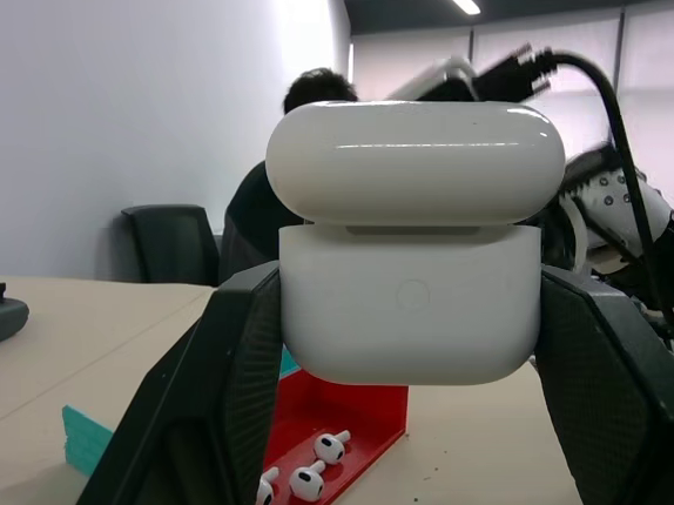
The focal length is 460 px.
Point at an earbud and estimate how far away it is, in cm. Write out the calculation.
Pixel: (307, 482)
Opposite edges: (290, 479), (323, 481)
Size in the image = sqrt((323 - 290)^2 + (481 - 479)^2) = 33 px
Physical size: about 1.8 cm
Distance from the camera = focal length * physical size / size in the image = 460 * 1.8 / 33 = 25.1 cm
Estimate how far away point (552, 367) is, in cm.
8.4
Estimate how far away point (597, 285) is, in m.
0.081
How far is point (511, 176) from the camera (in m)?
0.077
